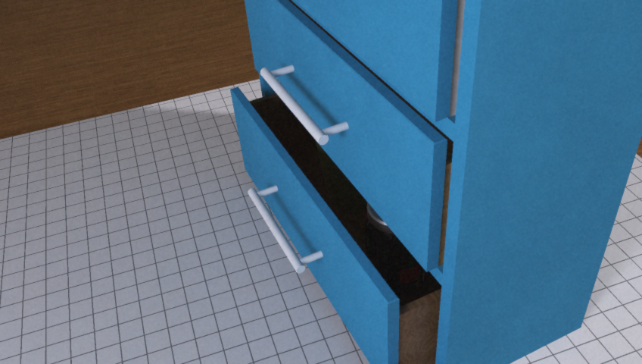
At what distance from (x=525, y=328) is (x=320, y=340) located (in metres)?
0.224

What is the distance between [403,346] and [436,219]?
0.161 metres

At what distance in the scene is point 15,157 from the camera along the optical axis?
1.036 metres

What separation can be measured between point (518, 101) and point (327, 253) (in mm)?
303

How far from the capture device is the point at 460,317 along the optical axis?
22.59 inches

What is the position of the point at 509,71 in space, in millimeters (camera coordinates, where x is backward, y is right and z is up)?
(-419, 126, 74)

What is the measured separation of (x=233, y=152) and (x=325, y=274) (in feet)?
1.171

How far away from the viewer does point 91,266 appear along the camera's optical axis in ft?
2.729

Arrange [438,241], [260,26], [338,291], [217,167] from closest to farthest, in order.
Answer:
[438,241]
[338,291]
[260,26]
[217,167]

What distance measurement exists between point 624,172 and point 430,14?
0.268m

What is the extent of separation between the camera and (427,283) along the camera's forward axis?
0.745 meters

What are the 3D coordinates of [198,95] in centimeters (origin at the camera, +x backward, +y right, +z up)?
(-114.5, -22.3, 15.7)

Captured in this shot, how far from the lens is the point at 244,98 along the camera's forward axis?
0.830 meters

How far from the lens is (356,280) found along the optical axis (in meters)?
0.612

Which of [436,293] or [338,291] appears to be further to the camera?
[338,291]

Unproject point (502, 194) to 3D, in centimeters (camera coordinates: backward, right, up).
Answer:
(-49.4, 14.3, -1.0)

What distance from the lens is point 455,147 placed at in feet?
1.502

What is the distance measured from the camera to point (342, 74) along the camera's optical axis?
22.71 inches

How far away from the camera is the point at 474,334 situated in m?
0.603

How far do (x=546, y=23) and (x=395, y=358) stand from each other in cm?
34.9

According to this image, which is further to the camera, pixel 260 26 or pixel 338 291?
pixel 260 26

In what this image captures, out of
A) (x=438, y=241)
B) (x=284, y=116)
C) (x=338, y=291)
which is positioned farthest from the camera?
(x=284, y=116)
